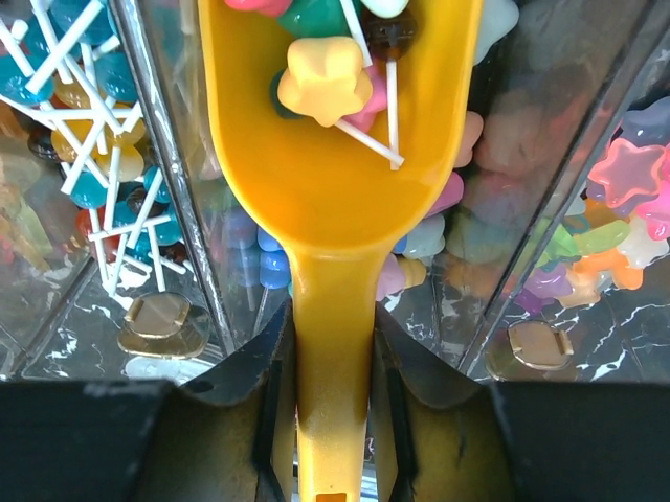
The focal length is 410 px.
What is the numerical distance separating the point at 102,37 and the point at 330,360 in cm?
10.4

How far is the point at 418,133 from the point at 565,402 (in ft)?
0.269

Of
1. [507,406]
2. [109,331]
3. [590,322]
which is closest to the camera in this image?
[507,406]

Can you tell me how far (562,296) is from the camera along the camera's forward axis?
165mm

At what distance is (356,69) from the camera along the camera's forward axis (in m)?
0.094

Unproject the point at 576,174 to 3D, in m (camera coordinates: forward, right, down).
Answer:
(0.076, 0.044, -0.015)

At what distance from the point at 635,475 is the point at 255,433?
4.7 centimetres

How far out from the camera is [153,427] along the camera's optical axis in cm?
3.5

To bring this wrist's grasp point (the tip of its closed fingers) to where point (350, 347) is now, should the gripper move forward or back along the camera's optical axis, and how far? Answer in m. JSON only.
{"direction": "back", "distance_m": 0.040}

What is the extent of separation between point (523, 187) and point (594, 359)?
199mm

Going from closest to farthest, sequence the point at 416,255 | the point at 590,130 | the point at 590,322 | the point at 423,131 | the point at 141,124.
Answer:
the point at 590,130 → the point at 423,131 → the point at 141,124 → the point at 416,255 → the point at 590,322

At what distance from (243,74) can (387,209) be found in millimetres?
47

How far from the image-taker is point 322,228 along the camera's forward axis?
0.326 feet

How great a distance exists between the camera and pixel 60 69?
11.1cm

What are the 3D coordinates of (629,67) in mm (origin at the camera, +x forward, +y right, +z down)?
(62, 45, -29)

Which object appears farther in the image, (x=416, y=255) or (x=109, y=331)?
(x=109, y=331)

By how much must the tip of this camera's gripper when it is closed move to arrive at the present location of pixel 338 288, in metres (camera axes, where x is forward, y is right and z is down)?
(-0.046, 0.002, -0.011)

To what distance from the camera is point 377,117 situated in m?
0.110

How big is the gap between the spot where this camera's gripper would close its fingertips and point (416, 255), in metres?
0.038

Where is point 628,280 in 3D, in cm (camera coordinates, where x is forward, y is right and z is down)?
(15.5, 11.1, 1.0)

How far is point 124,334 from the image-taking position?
17.0 cm

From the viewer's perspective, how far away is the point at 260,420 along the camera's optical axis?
0.064 metres

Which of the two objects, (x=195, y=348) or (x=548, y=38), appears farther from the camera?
(x=195, y=348)

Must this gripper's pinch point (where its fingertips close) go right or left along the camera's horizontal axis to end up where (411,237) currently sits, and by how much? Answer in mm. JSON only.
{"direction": "right", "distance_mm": 29}

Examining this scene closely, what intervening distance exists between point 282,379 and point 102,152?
0.334 ft

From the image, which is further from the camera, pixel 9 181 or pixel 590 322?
pixel 590 322

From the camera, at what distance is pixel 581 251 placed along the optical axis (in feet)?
0.465
